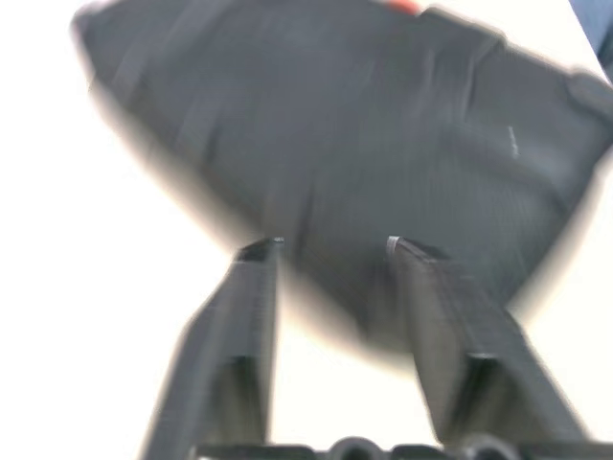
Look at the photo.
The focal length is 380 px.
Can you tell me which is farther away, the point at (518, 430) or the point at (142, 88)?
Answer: The point at (142, 88).
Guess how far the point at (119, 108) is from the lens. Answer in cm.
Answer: 20.3 cm.
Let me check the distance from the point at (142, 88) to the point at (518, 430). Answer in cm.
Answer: 20.9 cm.
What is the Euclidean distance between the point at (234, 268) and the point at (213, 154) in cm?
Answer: 10.7 cm.
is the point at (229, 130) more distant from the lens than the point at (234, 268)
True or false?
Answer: True.
